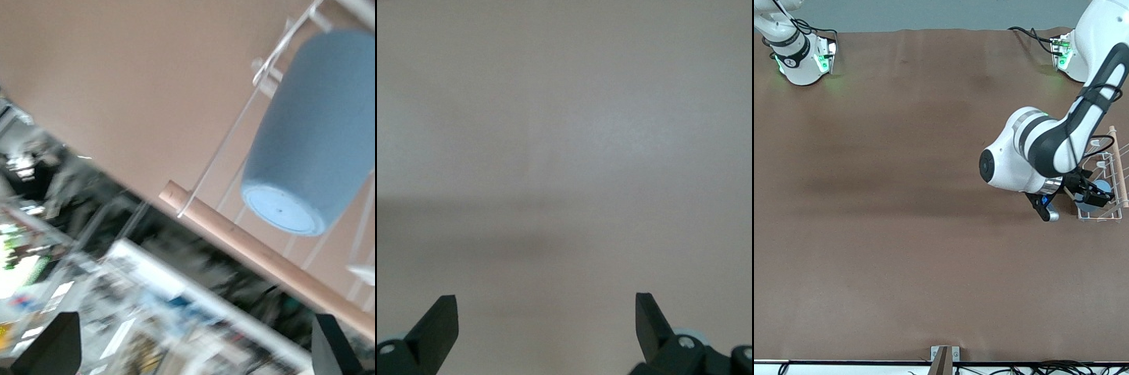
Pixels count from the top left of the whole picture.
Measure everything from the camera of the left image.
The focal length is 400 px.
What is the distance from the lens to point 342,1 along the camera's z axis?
0.258 m

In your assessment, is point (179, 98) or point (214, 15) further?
point (179, 98)

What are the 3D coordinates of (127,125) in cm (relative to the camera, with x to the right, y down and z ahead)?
(-9.5, -10.0, 65.1)

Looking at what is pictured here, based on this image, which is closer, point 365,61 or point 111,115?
point 365,61

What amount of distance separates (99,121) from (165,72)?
10.94 inches

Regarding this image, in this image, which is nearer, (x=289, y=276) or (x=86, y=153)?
(x=289, y=276)

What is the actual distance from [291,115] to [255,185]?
4.2 centimetres

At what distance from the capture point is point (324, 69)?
210 mm

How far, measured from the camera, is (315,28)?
0.968 ft

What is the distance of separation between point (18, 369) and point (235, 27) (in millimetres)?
308

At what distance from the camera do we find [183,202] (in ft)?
0.823

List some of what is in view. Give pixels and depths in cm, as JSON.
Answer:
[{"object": "blue cup", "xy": [328, 130], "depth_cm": 19.7}]

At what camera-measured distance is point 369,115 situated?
0.660 ft

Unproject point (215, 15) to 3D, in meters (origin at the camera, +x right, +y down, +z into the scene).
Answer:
(0.025, -0.150, 0.343)

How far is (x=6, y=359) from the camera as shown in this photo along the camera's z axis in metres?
0.122

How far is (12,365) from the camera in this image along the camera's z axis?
12.0 cm

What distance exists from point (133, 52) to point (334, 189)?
341 mm

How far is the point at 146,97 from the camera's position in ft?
1.765
